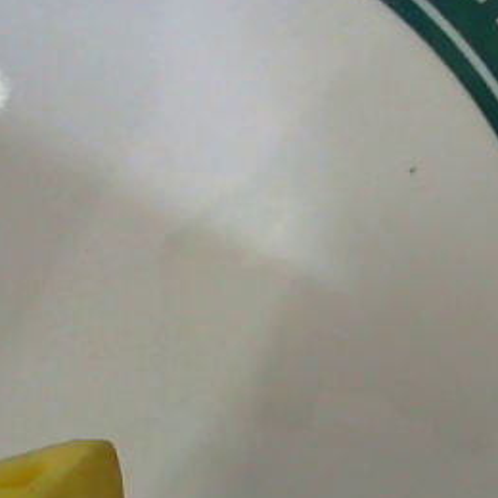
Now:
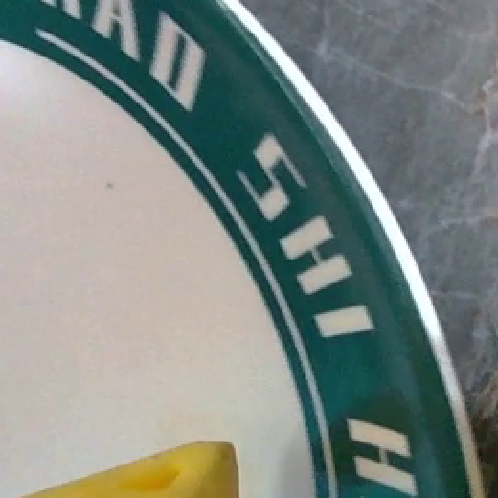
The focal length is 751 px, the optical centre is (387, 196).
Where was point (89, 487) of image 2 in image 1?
on the gripper
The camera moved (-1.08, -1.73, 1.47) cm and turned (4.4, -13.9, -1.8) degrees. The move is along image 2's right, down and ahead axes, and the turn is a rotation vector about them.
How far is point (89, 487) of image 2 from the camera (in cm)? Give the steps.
Match in image 1: it moves with the camera, so can't triangulate
Depth by eye ≈ 7.7 cm
